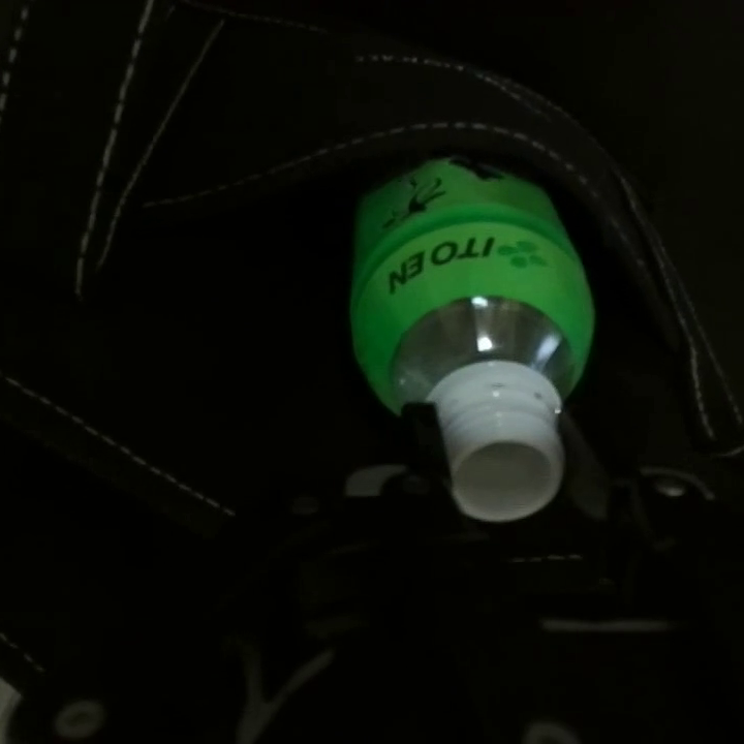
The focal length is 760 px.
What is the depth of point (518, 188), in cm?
20.1
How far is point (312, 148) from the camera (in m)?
0.221
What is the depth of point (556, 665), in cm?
7.9
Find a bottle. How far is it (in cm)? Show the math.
Location: (472, 308)
Endpoints: (352, 331), (589, 346)
Size in pixels = sqrt((589 - 352)^2 + (346 - 331)^2) = 237 px
Physical size: about 5.9 cm
Distance = focal length * physical size / size in pixels = 760 * 5.9 / 237 = 18.9 cm
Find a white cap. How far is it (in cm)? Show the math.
Location: (496, 399)
Endpoints: (484, 362), (526, 516)
Size in pixels = sqrt((526 - 484)^2 + (516 - 362)^2) = 160 px
Physical size: about 3.5 cm
Distance = focal length * physical size / size in pixels = 760 * 3.5 / 160 = 16.6 cm
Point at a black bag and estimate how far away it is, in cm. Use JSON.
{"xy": [18, 277], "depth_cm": 18.5}
